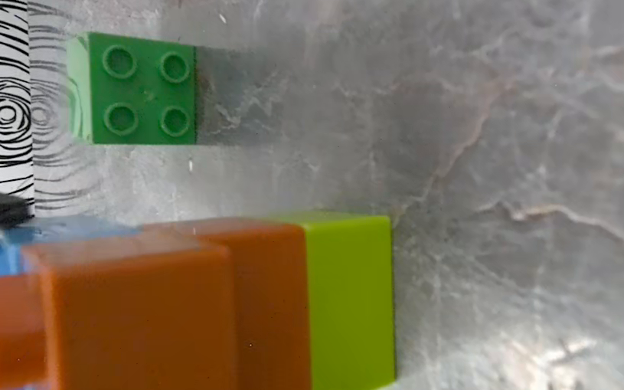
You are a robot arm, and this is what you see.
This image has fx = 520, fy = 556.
Quick one: depth of the surface at (294, 80)?
A. 37.6 cm
B. 22.0 cm
C. 7.6 cm
D. 12.9 cm
Answer: D
Along the viewing direction, how far away is the surface at (327, 169)?
A. 7.2 cm
B. 11.8 cm
Answer: B
Nearer to camera: the surface at (100, 136), or the surface at (557, 318)?
A. the surface at (557, 318)
B. the surface at (100, 136)
Answer: A
Looking at this photo, what's the depth of the surface at (293, 156)?
A. 22.4 cm
B. 13.1 cm
C. 38.1 cm
D. 7.7 cm
Answer: B
